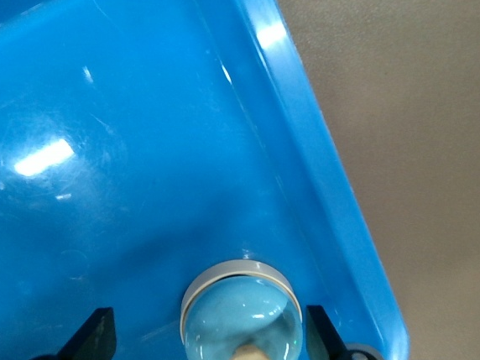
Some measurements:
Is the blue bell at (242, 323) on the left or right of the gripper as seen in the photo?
Right, no doubt.
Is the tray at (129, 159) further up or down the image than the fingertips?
The tray at (129, 159) is further up in the image.
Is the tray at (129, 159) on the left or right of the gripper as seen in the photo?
Left, no doubt.
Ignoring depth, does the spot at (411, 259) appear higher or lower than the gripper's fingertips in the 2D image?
The spot at (411, 259) is higher in the 2D image.
